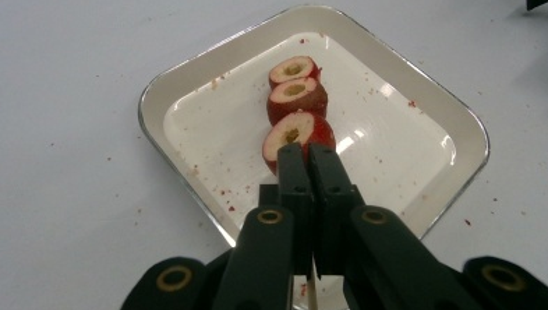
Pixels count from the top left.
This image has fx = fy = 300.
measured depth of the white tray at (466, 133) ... 0.175 m
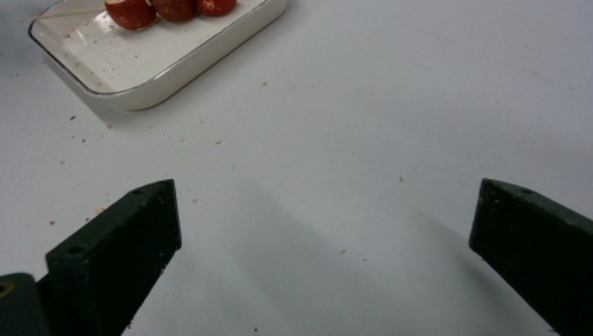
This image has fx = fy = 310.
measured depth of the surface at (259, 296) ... 0.106 m
